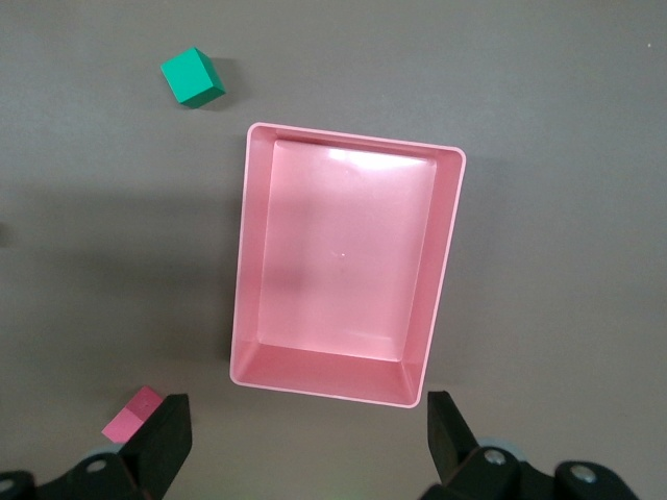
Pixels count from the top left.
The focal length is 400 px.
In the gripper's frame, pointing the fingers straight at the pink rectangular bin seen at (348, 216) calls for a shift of 3.2 centimetres to the right and 6.2 centimetres up.
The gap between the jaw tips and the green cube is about 45.0 centimetres.
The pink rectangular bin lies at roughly 55.8 centimetres from the camera.
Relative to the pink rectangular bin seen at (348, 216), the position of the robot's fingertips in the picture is lower.
